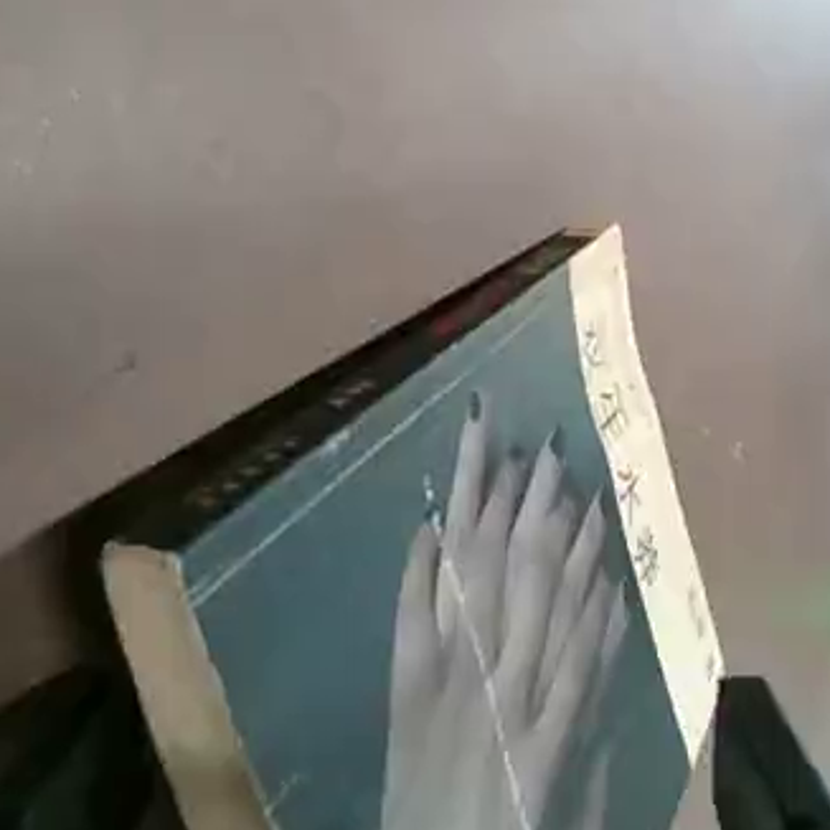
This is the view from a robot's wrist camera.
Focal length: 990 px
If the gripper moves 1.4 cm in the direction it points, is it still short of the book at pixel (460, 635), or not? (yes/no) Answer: yes
